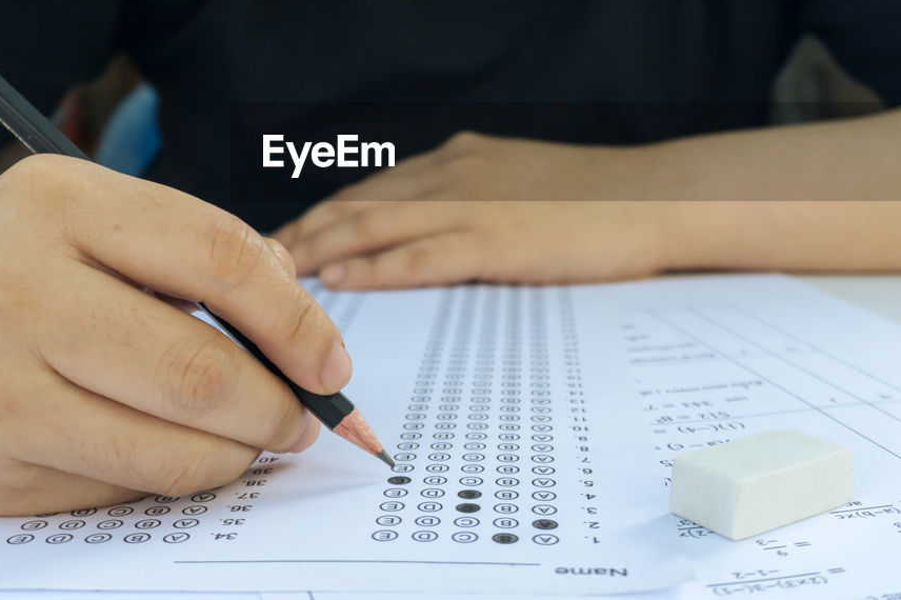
The image puts the black pencil at (9,110) at a depth of 31.0 cm.
The direct distance between the black pencil at (9,110) and the white eraser at (760,481) works out to 17.2 cm.
The camera depth at the white eraser at (760,481) is 27.1 cm.
The z-distance from the camera to the surface at (223,261) is 28.0 cm.
From the viewpoint of this photo, the surface at (7,310) is 28.0 cm away.
In camera coordinates, the surface at (273,295) has a depth of 28.3 cm.
The surface at (71,186) appears at a camera distance of 28.5 cm.
Straight-line distance, the surface at (223,261) to the surface at (273,295): 1.2 cm.
